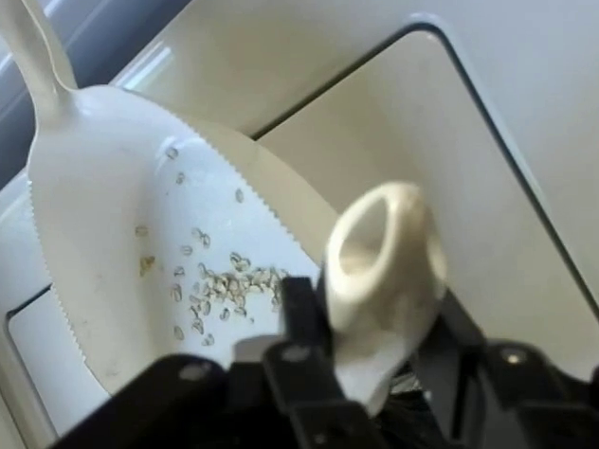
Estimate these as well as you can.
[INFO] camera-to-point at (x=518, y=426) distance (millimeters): 104
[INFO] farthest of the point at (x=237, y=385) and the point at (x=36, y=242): point at (x=36, y=242)
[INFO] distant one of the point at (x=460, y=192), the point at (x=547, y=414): point at (x=460, y=192)
